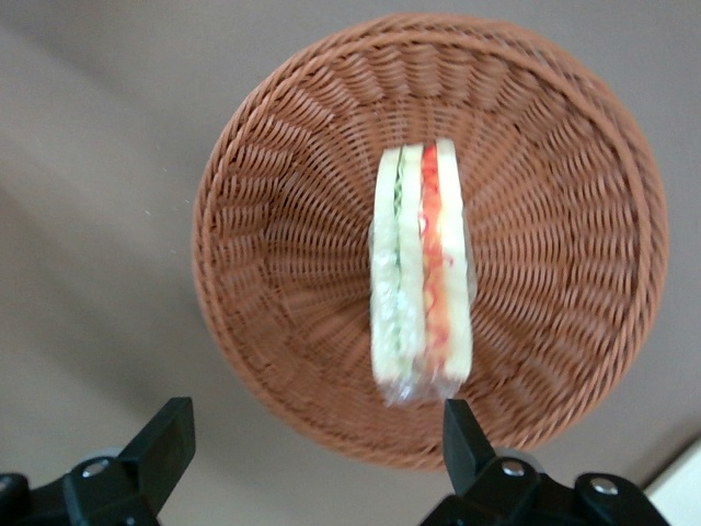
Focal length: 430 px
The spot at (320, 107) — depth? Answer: 10.9 in
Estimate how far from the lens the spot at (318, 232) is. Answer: 12.3 in
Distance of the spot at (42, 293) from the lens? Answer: 14.7 in
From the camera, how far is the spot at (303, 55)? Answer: 9.6 in
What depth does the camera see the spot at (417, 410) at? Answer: 12.7 in
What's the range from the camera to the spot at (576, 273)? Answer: 11.4 in
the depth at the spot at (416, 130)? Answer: 11.2 in
